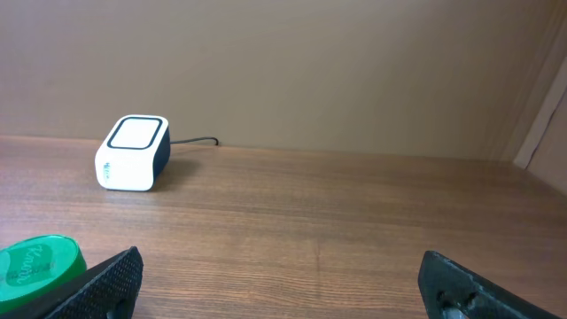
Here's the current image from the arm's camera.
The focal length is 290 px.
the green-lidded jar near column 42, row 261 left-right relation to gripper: Left.
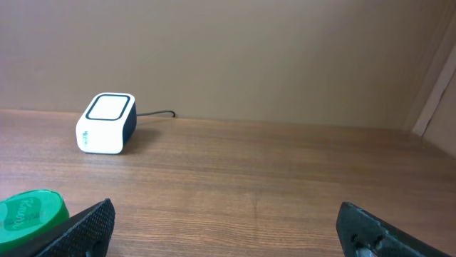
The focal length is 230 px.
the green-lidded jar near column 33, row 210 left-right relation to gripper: Left.
